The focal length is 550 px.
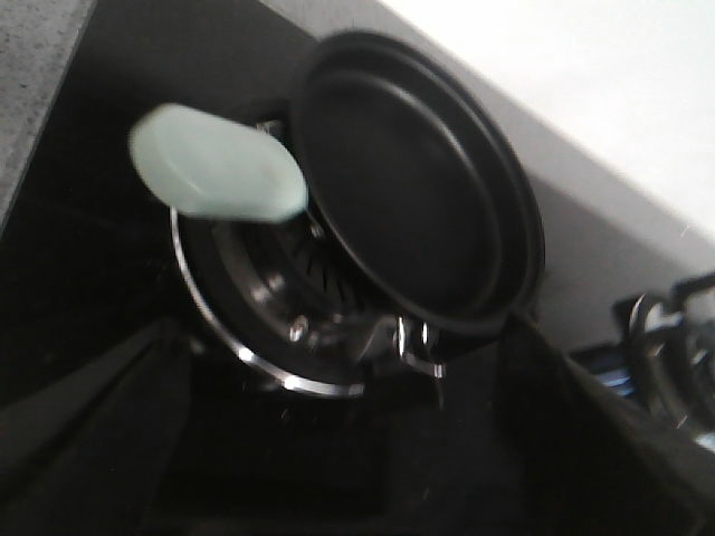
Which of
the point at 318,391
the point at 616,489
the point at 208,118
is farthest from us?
the point at 318,391

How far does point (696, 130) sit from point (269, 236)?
58.4cm

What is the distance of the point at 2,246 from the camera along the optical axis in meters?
0.217

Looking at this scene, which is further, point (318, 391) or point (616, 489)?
point (318, 391)

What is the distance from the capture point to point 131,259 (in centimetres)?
24.7

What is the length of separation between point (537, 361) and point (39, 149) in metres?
0.233

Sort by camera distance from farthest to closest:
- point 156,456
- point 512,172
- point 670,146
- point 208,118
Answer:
point 670,146 > point 512,172 > point 208,118 > point 156,456

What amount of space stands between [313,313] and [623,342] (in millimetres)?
336

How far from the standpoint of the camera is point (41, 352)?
0.211m

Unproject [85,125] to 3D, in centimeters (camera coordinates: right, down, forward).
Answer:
(-12.9, -5.6, 26.1)

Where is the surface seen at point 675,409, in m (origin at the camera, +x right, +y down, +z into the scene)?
(0.265, 0.139, 0.463)

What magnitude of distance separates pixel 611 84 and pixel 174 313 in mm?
513

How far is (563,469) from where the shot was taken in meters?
0.085

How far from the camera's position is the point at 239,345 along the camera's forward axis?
0.253m

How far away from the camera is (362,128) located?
0.285 m

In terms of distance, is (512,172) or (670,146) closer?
(512,172)

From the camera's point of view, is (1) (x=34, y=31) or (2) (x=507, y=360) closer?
(2) (x=507, y=360)

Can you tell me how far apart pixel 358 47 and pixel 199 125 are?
0.158 meters

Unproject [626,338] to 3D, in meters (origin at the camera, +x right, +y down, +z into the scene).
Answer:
(0.236, 0.084, 0.487)

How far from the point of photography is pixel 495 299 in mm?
274

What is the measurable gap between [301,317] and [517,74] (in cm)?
40.6

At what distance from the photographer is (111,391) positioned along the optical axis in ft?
0.265

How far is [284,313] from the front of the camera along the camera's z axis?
0.878ft
